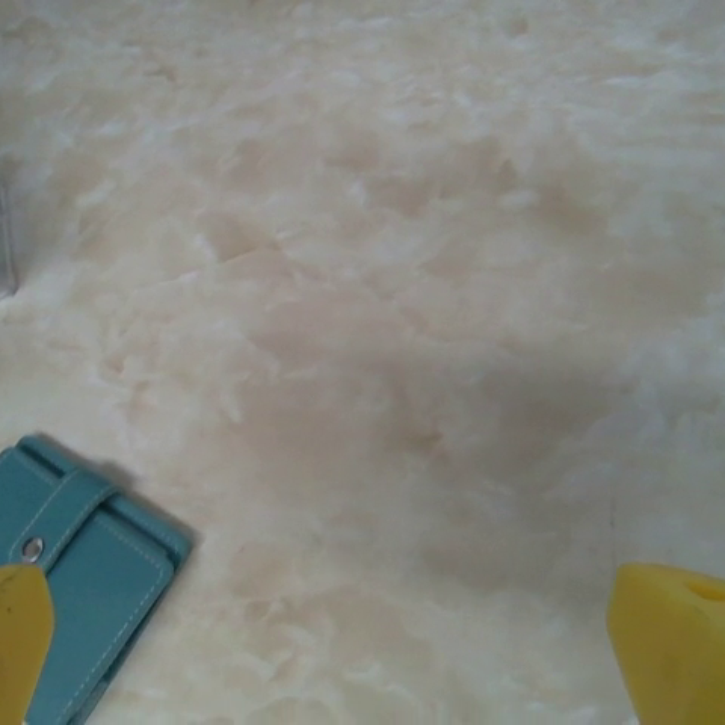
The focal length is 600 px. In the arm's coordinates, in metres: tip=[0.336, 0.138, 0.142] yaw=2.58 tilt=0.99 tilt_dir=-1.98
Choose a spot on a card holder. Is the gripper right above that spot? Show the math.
Card holder: at (95, 582)
Spot straight below the gripper: (412, 655)
Error right in the picture ≈ -0.115 m
Error up in the picture ≈ 0.026 m
Picture right, in the arm's axes = (cos(yaw), sin(yaw)) = (cos(2.58), sin(2.58)) = (-0.846, 0.533)
Picture up, in the arm's axes = (-sin(yaw), cos(yaw)) = (-0.533, -0.846)
Move = error right × picture right + error up × picture up = -0.115 × (-0.846, 0.533) + 0.026 × (-0.533, -0.846) = (0.083, -0.083) m
Goal = tip + move = (0.336, 0.138) + (0.083, -0.083) = (0.419, 0.055) m
Distance to move = √(0.083² + (-0.083)²) = 0.117 m
Lined up (within 0.02 m)? 0.117 ≥ 0.02, so no
